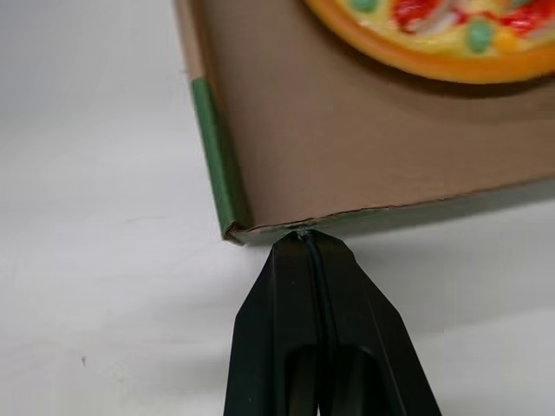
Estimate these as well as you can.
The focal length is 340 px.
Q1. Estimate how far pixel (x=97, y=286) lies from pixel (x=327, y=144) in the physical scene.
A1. Looks like 4.4 inches.

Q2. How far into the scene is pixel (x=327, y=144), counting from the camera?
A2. I'd say 5.5 inches.

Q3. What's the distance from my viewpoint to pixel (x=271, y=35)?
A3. Approximately 6.0 inches.

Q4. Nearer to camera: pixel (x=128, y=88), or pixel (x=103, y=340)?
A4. The nearer one is pixel (x=103, y=340).

